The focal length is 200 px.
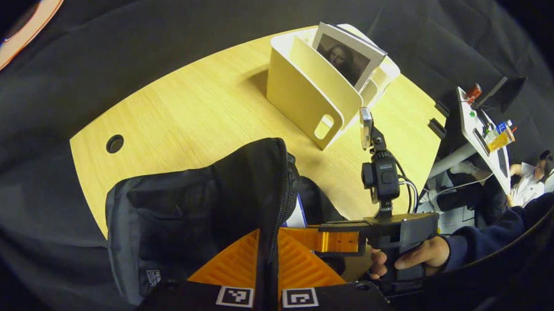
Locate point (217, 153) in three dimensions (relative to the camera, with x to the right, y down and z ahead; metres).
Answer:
(-0.132, -0.006, 0.427)

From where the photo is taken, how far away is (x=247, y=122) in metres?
0.47

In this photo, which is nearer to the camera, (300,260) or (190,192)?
(300,260)

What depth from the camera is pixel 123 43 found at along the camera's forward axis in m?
0.29

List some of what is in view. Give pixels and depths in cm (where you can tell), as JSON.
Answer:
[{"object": "cluttered desk", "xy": [483, 121]}, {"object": "portrait-covered book", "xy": [345, 55], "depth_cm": 38.4}, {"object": "wooden table", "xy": [204, 108], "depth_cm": 47.7}, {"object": "cream bookshelf", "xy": [314, 86], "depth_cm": 35.2}, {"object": "black schoolbag", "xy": [193, 208], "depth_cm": 30.9}]

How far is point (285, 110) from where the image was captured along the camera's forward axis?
0.49 meters

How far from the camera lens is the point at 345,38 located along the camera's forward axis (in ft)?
1.14

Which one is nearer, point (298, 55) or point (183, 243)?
point (183, 243)

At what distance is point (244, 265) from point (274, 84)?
1.443ft

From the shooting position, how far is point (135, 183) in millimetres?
301

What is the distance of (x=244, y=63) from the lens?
576 mm

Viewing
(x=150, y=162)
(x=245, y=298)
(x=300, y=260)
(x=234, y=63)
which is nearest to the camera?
(x=245, y=298)

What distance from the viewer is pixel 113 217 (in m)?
0.25

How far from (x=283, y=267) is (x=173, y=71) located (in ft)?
2.14

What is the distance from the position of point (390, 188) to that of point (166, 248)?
35.4cm

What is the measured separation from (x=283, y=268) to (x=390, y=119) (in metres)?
0.63

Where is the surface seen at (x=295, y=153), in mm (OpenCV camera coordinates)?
(43, -5, 457)

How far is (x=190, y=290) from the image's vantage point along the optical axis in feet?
0.19
